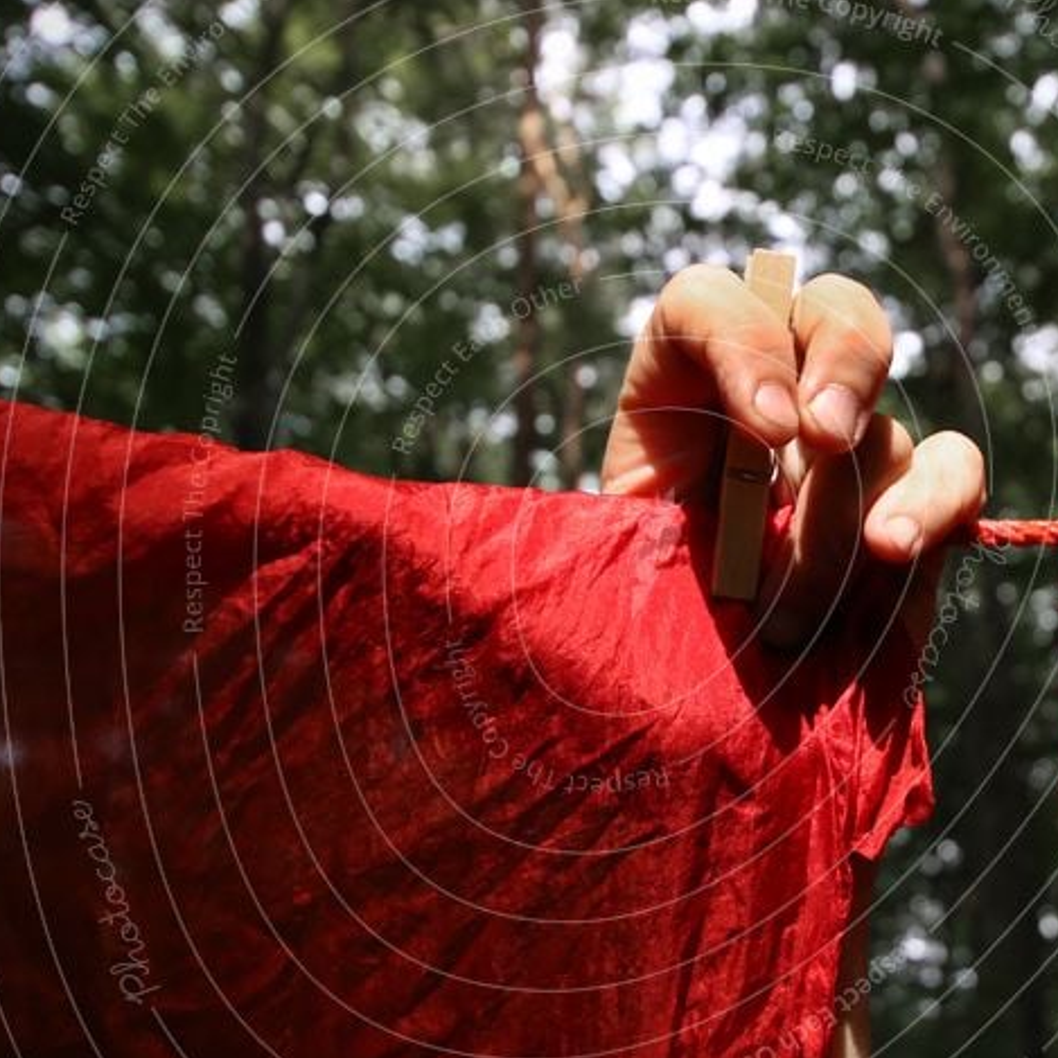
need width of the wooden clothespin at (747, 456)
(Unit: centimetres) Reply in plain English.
Measured across, the wooden clothespin at (747, 456) comes to 1 cm.

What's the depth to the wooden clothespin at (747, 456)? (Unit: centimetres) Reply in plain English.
Measured from the camera, the wooden clothespin at (747, 456) is 41 cm away.

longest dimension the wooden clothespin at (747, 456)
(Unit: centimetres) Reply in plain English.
Based on the photo, the length of the wooden clothespin at (747, 456) is estimated at 7 cm.

